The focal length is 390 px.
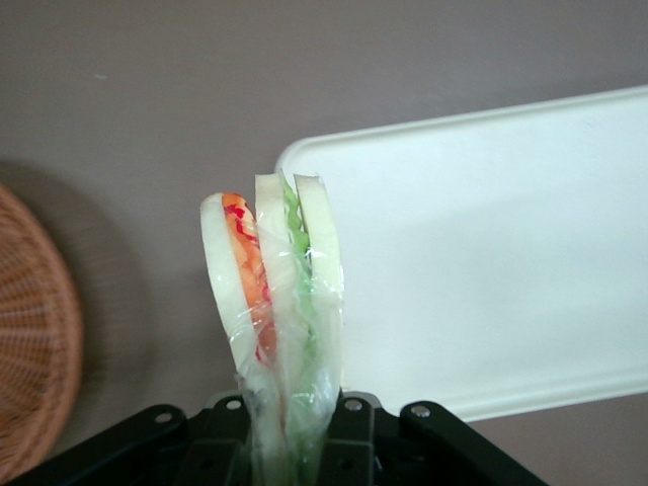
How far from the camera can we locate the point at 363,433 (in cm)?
10.2

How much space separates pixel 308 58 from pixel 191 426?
1.032 ft

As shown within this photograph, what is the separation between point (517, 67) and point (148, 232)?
13.93 inches

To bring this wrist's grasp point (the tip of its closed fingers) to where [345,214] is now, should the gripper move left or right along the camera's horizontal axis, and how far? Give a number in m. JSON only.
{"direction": "right", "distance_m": 0.029}

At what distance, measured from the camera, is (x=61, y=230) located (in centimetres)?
33.8

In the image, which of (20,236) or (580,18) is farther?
(580,18)

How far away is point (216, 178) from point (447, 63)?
0.225 meters

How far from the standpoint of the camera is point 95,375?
0.341m

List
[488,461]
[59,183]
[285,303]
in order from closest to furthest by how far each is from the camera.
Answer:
[488,461], [285,303], [59,183]

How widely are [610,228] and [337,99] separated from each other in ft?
0.876

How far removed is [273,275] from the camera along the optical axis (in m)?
0.147

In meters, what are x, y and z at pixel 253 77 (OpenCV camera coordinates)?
(-0.063, -0.148, 0.338)

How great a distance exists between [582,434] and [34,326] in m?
0.489

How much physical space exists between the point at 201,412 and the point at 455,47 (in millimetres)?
351

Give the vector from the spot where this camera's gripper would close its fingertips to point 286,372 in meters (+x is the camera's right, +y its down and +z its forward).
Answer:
(-0.001, -0.011, -0.033)

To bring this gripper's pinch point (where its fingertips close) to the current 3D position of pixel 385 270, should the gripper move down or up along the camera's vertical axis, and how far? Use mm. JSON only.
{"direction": "up", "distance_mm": 33}

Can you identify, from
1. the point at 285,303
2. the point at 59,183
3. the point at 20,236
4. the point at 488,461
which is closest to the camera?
the point at 488,461

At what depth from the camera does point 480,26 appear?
0.341m

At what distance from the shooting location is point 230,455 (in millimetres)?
90

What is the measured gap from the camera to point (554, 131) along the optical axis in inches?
13.50

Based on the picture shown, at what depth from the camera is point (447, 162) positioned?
1.121ft

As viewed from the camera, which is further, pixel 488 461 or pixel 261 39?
pixel 261 39

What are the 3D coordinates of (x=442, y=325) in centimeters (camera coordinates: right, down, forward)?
(10.3, 6.8, 34.6)

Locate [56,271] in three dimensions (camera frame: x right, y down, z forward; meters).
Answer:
(-0.196, 0.017, 0.282)

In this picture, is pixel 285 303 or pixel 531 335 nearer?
pixel 285 303

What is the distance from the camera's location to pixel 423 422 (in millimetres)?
106

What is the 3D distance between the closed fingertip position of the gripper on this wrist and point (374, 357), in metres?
0.195
